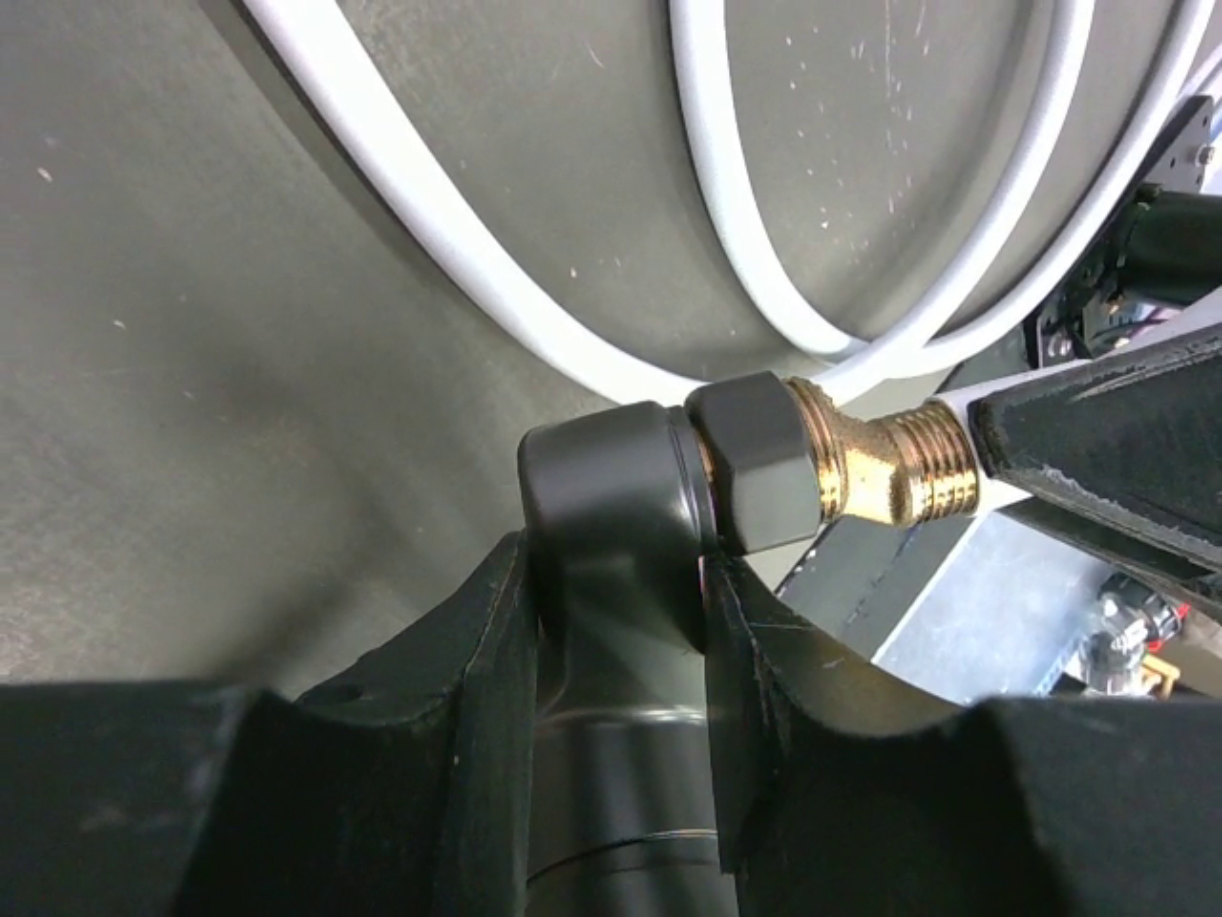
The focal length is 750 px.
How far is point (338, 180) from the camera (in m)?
0.160
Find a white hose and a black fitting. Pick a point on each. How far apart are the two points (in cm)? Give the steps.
White hose: pixel (745, 253), depth ≈ 23.5 cm
Black fitting: pixel (749, 421), depth ≈ 11.7 cm
Gap across the image ≈ 6.2 cm
Depth gap = 23.5 − 11.7 = 11.8 cm
Straight-line distance = √(gap across the image² + depth gap²) = √(6.2² + 11.8²) = 13.3 cm
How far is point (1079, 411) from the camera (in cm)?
11.9
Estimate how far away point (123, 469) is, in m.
0.153
